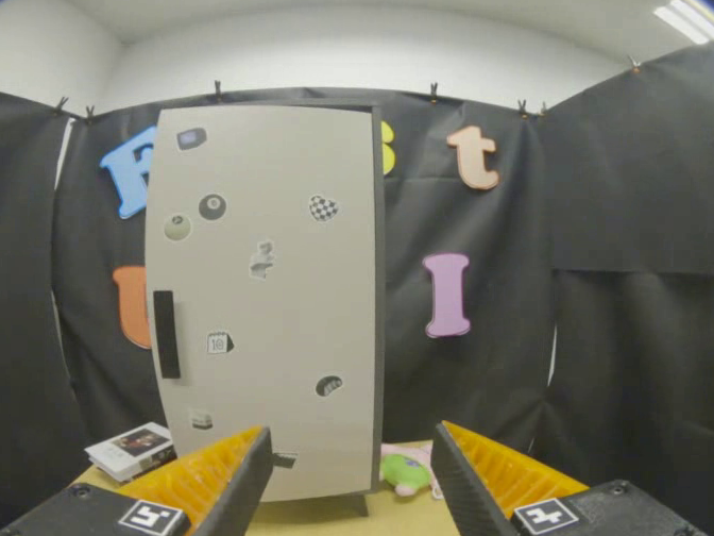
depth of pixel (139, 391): 103 cm
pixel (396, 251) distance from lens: 120 cm
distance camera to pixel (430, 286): 122 cm
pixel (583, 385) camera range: 107 cm
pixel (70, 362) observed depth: 98 cm
